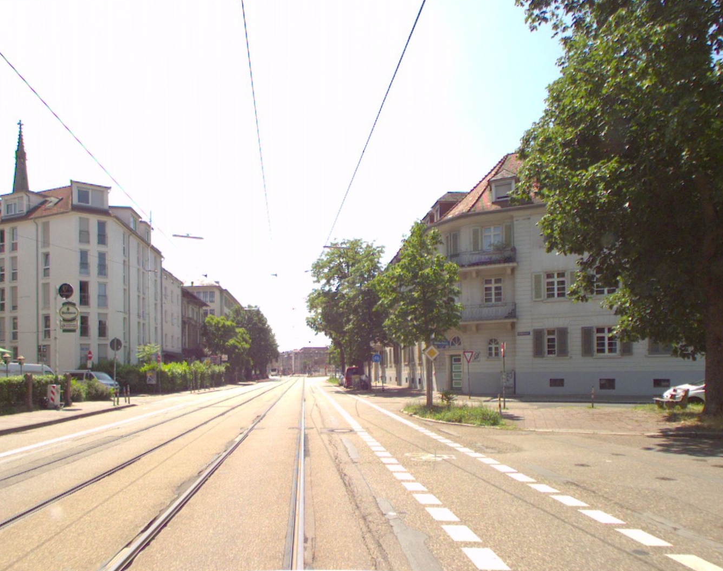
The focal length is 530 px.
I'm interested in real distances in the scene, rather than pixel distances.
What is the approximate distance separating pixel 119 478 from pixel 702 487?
8.18 metres

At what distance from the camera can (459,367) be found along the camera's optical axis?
35.1 meters

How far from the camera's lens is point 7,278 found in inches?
1765

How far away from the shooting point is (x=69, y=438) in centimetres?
1204

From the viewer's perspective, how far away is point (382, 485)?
6.91 meters

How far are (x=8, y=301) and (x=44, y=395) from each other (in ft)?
99.3

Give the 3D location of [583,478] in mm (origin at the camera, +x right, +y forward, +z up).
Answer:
(3236, 7886, -2842)

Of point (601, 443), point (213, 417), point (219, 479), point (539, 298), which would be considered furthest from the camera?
point (539, 298)

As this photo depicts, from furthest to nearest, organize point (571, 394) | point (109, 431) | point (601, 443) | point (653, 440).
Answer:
1. point (571, 394)
2. point (109, 431)
3. point (653, 440)
4. point (601, 443)

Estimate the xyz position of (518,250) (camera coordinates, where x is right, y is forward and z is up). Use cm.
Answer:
(915, 3376, 182)

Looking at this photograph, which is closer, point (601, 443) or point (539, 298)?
point (601, 443)

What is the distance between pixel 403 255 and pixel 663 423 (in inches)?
403

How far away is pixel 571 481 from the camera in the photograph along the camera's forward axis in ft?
25.3

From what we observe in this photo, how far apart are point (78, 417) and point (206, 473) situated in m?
13.1

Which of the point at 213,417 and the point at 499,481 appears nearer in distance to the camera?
the point at 499,481

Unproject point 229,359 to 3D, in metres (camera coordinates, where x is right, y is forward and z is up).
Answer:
(-19.67, 75.08, -10.79)

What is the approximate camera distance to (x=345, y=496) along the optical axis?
6.30m

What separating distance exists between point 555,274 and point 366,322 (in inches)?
508

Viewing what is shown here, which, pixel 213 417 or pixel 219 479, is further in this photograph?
pixel 213 417

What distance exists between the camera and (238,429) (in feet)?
45.7

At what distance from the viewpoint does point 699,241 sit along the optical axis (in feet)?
50.2

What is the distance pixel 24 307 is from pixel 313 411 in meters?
37.1

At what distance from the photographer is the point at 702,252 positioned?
1463 cm
